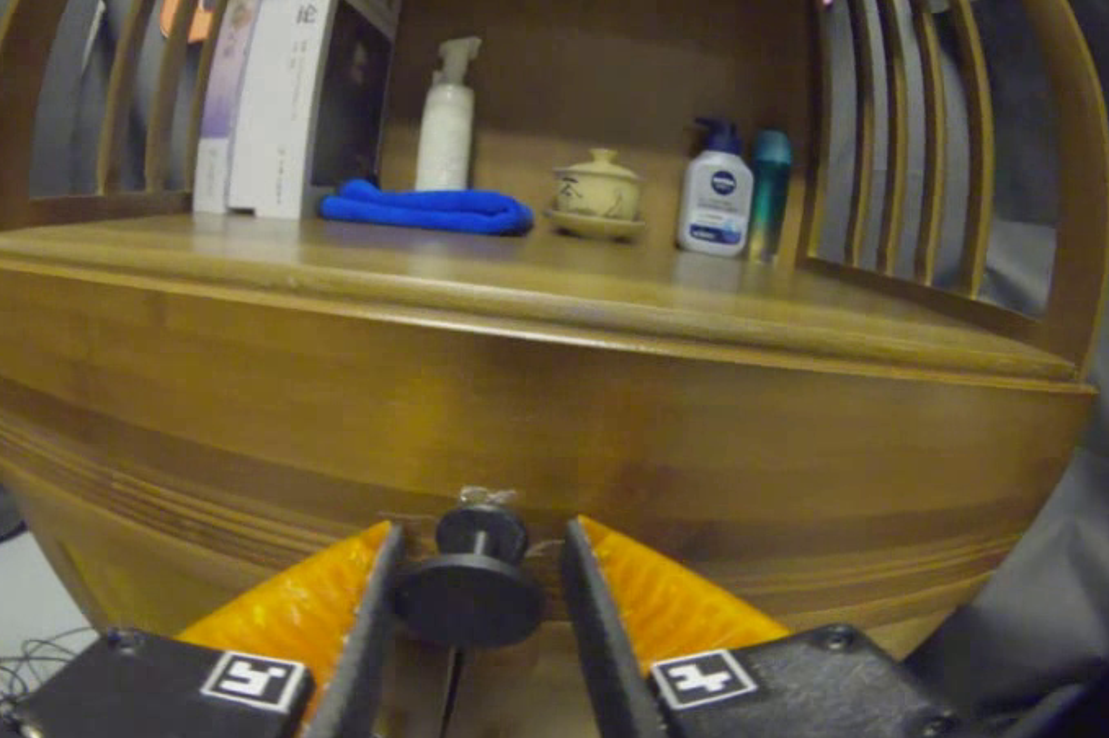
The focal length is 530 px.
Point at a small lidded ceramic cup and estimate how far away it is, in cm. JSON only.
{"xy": [600, 195], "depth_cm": 39.1}
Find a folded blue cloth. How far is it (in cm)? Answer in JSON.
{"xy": [430, 209], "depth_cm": 34.6}
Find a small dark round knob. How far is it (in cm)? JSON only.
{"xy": [471, 577], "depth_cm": 10.0}
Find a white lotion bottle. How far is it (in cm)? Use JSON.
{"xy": [714, 195], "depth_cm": 42.1}
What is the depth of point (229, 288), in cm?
13.9
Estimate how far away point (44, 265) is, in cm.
14.9
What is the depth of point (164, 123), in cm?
29.9
